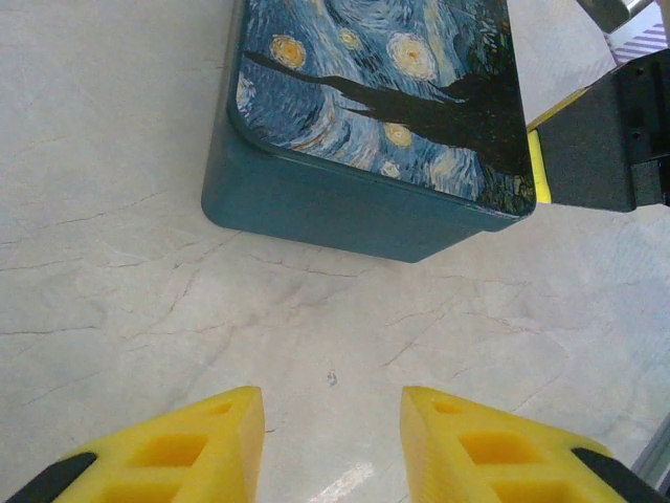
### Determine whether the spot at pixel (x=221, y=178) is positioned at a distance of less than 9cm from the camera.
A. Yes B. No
B

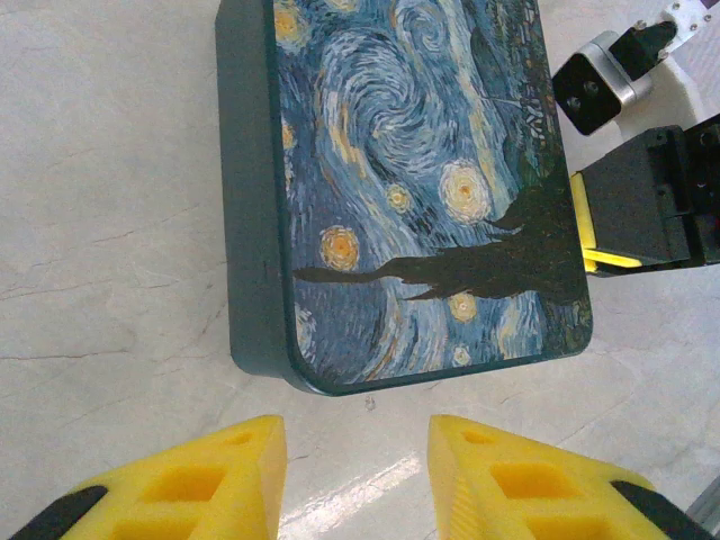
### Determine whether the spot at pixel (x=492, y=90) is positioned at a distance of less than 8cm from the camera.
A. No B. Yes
A

